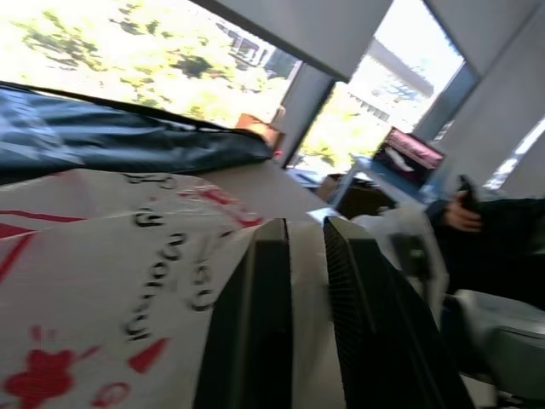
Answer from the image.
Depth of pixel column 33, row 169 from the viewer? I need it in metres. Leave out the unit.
0.344
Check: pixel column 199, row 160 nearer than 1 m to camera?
yes
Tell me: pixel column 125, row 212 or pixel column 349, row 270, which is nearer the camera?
pixel column 349, row 270
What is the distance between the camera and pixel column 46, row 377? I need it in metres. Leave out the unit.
0.105
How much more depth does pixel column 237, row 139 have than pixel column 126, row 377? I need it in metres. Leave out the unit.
0.624
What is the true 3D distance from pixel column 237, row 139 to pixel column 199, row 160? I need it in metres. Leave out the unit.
0.184
